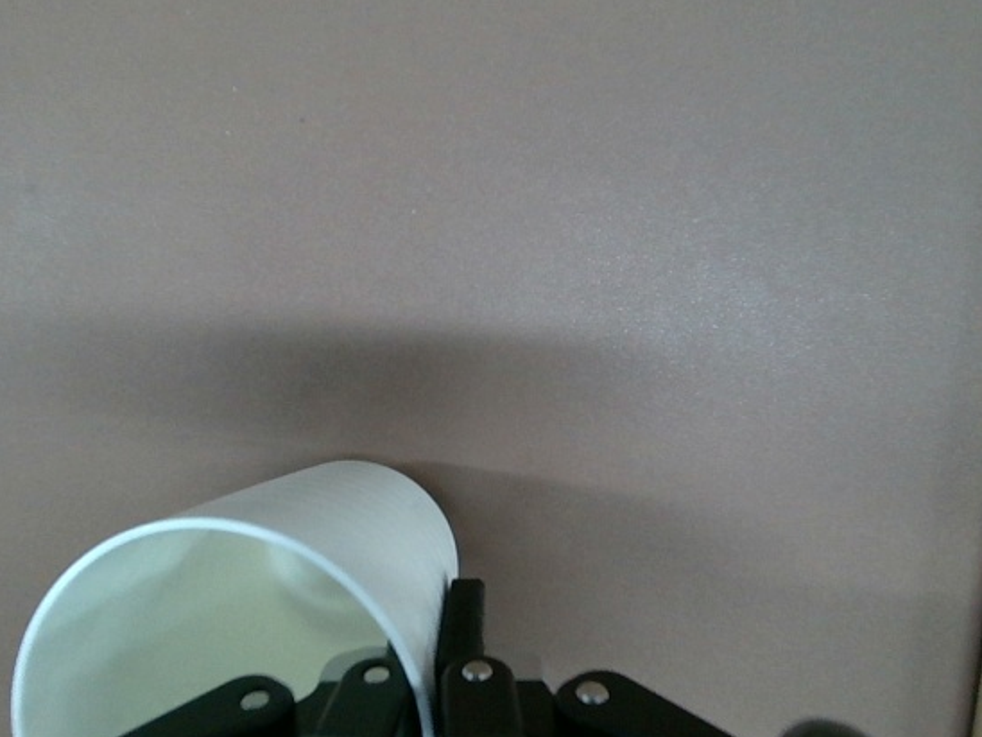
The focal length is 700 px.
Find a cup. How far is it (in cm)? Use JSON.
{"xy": [271, 581], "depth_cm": 19.3}
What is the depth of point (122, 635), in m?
0.141
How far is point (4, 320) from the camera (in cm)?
20.9
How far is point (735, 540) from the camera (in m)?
0.195
